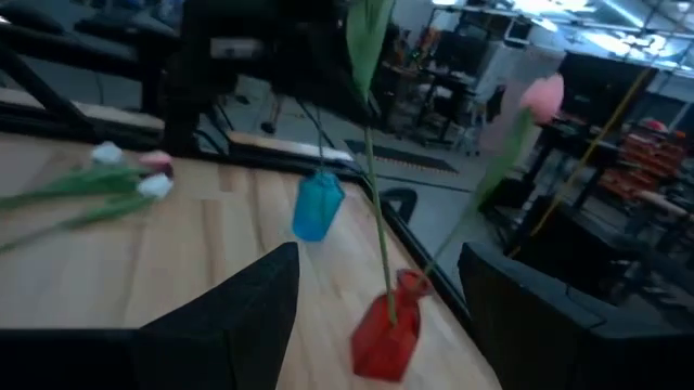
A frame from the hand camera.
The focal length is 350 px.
Operator: I need to know if pixel (495,103) is closer than 9 m to the camera. Format: JSON
Robot: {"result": true}
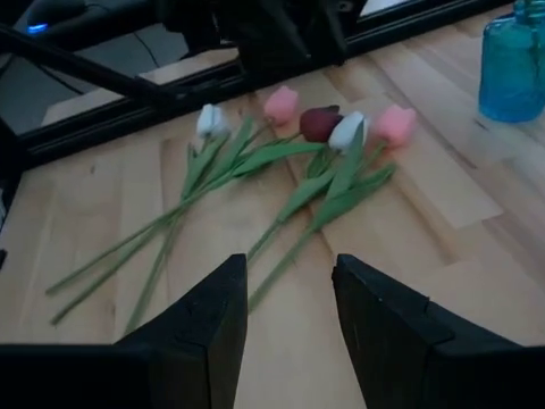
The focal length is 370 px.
Operator: I need to know if pixel (157,292) is closer than 0.1 m to the camera. Format: JSON
Robot: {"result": false}
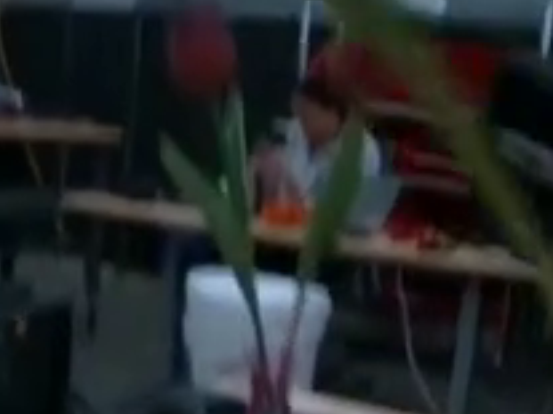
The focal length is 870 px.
Operator: I need to know if pixel (84,102) is closer than 8.5 m to the camera. Format: JSON
Robot: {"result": true}
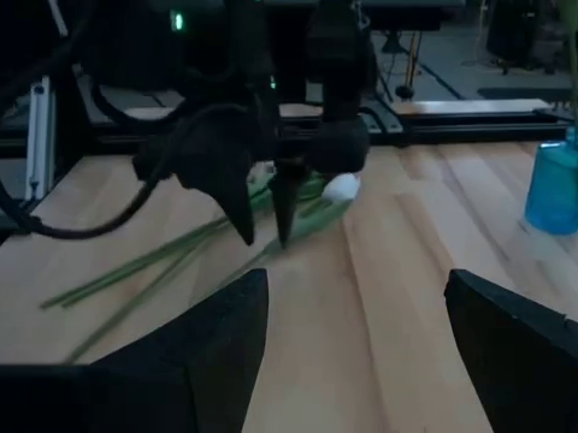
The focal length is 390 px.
Operator: I need to know if pixel (419,82) is closer than 8.6 m to the camera. Format: JSON
Robot: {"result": true}
